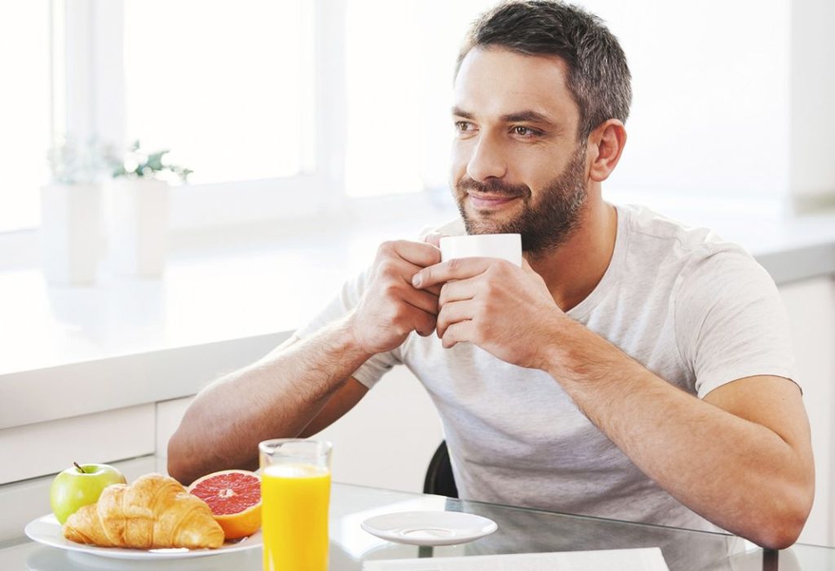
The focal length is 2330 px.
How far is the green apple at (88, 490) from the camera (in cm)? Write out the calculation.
Endpoints: (52, 513), (118, 470)
Physical size ≈ 7.4 cm
Apparent size = √((118 − 52)² + (513 − 470)²) = 79 px
Depth = focal length × physical size ÷ apparent size = 2330 × 7.4 ÷ 79 = 218.3 cm
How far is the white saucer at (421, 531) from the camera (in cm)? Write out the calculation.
Endpoints: (361, 527), (498, 527)
Physical size ≈ 12.9 cm
Apparent size = 498 − 361 = 137 px
Depth = focal length × physical size ÷ apparent size = 2330 × 12.9 ÷ 137 = 219.4 cm
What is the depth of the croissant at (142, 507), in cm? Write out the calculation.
Endpoints: (62, 527), (220, 525)
Physical size ≈ 14.4 cm
Apparent size = √((220 − 62)² + (527 − 525)²) = 158 px
Depth = focal length × physical size ÷ apparent size = 2330 × 14.4 ÷ 158 = 212.4 cm
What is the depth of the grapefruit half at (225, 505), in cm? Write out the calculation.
Endpoints: (188, 491), (261, 491)
Physical size ≈ 6.9 cm
Apparent size = 261 − 188 = 73 px
Depth = focal length × physical size ÷ apparent size = 2330 × 6.9 ÷ 73 = 220.2 cm
